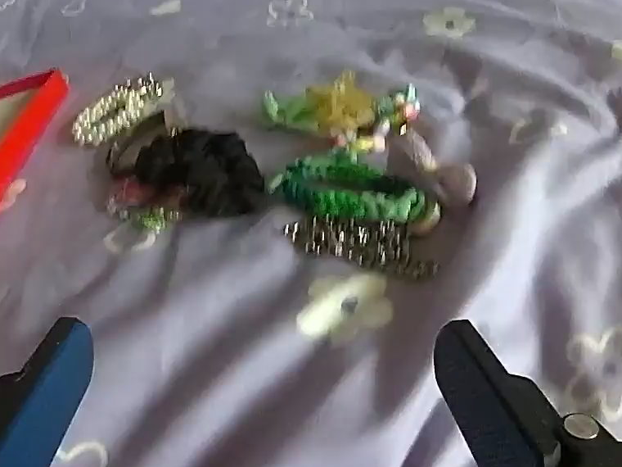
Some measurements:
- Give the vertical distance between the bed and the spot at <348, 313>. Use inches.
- Approx. 0.0in.
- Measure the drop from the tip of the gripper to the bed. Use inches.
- Approx. 2.9in.
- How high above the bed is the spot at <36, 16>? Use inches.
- Approx. 0.7in.
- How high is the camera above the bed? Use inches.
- Approx. 7.3in.
